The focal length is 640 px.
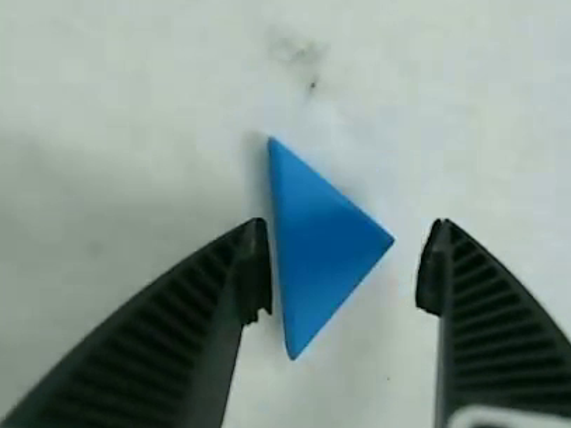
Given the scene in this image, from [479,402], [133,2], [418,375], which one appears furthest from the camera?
[418,375]

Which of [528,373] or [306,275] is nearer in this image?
[528,373]

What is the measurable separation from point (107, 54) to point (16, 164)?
3.2 cm

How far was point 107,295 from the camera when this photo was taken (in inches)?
6.05

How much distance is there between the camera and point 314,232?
5.61 inches

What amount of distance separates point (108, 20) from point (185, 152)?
0.110 ft

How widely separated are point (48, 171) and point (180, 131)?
0.099ft

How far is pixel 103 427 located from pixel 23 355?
0.08 m

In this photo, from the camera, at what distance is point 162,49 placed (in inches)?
5.51

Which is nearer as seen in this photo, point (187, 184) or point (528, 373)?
point (528, 373)

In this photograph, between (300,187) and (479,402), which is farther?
(300,187)

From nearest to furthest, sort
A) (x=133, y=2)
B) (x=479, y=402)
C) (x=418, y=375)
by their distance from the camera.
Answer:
1. (x=479, y=402)
2. (x=133, y=2)
3. (x=418, y=375)

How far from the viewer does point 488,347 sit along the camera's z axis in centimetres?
9.9

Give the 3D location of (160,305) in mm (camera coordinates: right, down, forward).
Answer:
(-21, 15, 108)

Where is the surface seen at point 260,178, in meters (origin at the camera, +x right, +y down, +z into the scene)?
(-0.006, -0.008, 0.152)

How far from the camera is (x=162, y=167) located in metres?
0.15

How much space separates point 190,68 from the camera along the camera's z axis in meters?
0.14

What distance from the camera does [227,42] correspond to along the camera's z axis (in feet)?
0.47

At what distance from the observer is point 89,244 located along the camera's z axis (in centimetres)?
15.0

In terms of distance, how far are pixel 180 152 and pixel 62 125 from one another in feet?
0.09

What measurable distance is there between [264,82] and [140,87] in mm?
28

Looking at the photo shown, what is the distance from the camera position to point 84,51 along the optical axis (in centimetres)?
13.7

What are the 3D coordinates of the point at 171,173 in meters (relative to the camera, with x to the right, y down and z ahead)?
(-0.026, -0.010, 0.149)
